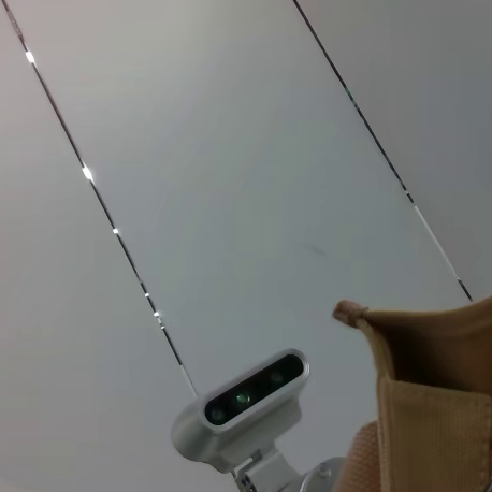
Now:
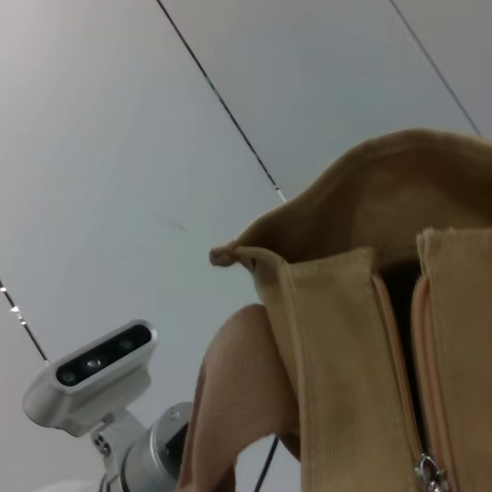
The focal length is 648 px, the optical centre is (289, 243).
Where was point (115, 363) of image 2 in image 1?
[265, 399]
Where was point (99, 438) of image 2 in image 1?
[245, 479]
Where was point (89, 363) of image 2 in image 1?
[238, 397]
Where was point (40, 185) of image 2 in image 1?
[186, 196]
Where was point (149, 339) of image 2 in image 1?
[301, 372]
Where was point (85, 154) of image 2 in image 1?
[229, 166]
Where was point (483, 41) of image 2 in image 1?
out of view
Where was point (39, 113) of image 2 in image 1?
[188, 125]
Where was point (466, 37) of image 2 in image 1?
out of view
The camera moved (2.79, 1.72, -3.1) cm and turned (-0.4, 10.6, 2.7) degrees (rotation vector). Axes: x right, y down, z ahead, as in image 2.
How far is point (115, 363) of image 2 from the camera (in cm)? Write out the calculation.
Same point in image 1: (265, 399)
Lens distortion: small
Corrected for the turn = (265, 399) rotated by (0.4, -10.6, -2.7) degrees = (150, 402)
Parallax in y = 402 - 363 = 39 px
Pixels from centre = 402 - 243 = 159 px
Depth = (focal length × move down - pixels from centre × move ahead) / parallax = (648 × 1.72 - 159 × (-3.1)) / 39 = (1114.56 - (-492.9)) / 39 = 1607.46 / 39 = 41.2 cm
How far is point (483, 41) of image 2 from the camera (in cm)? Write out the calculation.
Same point in image 1: out of view, so can't triangulate
Estimated depth ≈ 60.7 cm
